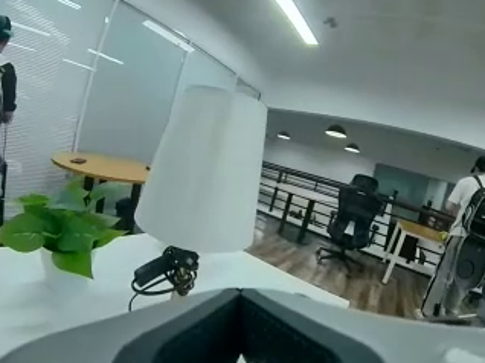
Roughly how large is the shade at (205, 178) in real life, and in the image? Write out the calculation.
True span: about 16.4 cm
Edges: (188, 249), (227, 92)
Apparent span = sqrt((227 - 188)^2 + (249 - 92)^2) = 162 px
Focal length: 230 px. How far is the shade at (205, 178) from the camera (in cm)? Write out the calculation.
Distance = focal length * true span / apparent span = 230 * 16.4 / 162 = 23.3 cm
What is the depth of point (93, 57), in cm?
183.7
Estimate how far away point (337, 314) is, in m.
0.075
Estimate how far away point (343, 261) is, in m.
2.508
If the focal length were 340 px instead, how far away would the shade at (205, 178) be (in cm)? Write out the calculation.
Distance = focal length * true span / apparent span = 340 * 16.4 / 162 = 34.4 cm
